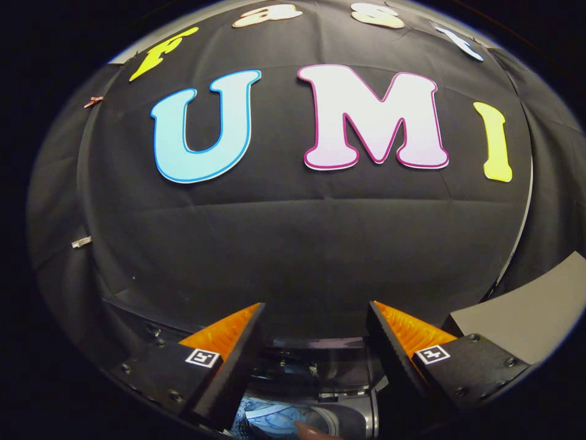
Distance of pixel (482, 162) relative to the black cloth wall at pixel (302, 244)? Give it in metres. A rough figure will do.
0.56 m
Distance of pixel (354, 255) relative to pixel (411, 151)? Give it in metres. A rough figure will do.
0.31 m
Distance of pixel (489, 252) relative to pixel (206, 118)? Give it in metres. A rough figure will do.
0.94 m
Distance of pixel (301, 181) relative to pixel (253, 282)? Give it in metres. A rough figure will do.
0.32 m
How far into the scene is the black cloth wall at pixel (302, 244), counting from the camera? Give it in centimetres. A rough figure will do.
45 cm
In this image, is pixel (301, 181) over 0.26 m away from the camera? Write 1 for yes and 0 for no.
1
